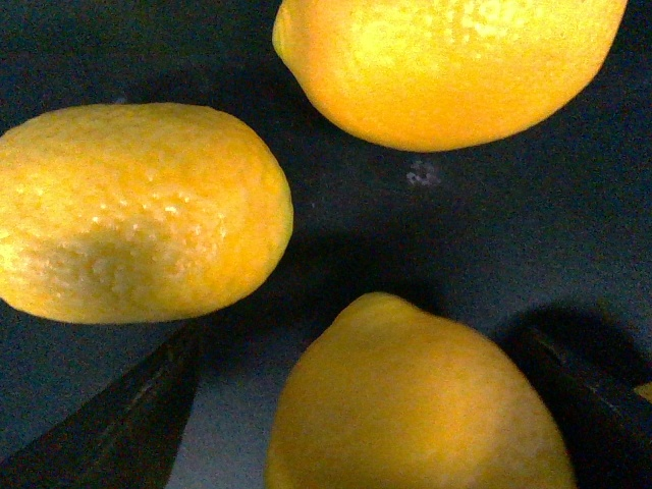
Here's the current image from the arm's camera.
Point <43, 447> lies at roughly sixty-one millimetres from the camera.
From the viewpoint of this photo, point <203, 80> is one hundred thirty-three millimetres away.
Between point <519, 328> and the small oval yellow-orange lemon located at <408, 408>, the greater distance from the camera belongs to point <519, 328>.
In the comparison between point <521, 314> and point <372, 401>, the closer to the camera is point <372, 401>.
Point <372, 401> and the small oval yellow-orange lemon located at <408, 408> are six millimetres apart.
